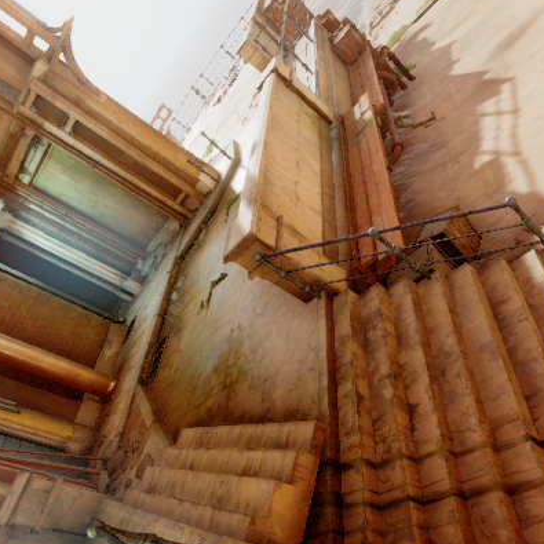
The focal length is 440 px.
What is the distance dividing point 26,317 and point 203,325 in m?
5.02

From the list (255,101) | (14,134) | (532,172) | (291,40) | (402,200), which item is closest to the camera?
(532,172)

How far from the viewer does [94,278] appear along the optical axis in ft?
44.0

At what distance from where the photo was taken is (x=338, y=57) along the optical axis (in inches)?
480

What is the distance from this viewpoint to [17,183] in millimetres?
12377

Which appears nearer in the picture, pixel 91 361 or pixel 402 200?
pixel 402 200

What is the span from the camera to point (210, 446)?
5269mm

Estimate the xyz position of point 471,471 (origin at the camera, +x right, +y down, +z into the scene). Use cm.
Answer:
(162, 162, 328)

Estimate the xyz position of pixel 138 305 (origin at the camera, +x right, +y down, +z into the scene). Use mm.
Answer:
(-3638, 981, 12670)

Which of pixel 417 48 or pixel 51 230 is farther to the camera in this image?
pixel 417 48

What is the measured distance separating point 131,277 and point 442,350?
10.9m

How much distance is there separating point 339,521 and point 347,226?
4137 millimetres

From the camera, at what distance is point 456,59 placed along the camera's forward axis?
11.9 m

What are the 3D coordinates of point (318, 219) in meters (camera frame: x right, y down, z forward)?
(0.69, -0.71, 6.24)

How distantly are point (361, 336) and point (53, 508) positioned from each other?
4.36 metres

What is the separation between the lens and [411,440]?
369 centimetres

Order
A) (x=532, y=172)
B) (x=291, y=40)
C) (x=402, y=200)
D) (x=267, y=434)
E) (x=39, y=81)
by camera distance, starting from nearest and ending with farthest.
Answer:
(x=267, y=434)
(x=532, y=172)
(x=402, y=200)
(x=39, y=81)
(x=291, y=40)

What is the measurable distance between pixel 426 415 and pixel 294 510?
141cm

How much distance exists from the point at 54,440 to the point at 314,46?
10.9m

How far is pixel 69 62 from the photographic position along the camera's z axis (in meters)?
10.9

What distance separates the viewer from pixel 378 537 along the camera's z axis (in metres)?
3.19

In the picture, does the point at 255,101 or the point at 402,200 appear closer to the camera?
the point at 402,200

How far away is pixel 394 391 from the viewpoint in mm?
3965
